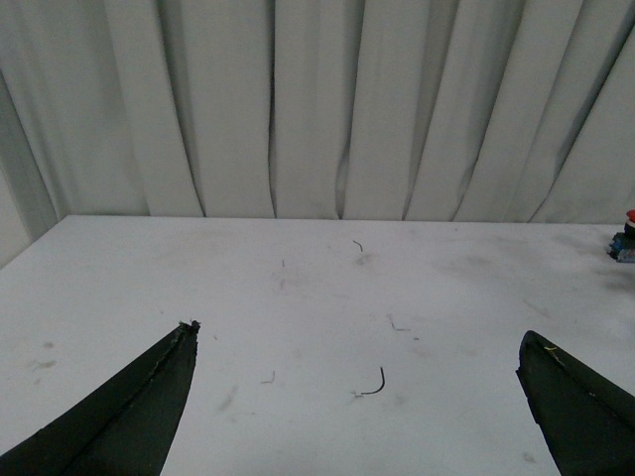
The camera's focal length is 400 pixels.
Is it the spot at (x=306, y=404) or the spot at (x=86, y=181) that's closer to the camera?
The spot at (x=306, y=404).
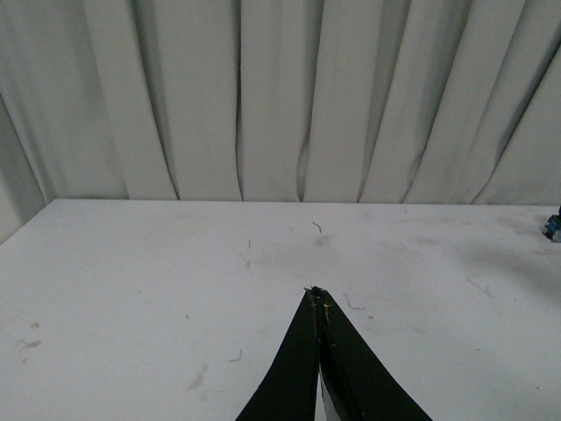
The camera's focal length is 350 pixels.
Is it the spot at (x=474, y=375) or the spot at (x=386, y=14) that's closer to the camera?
The spot at (x=474, y=375).
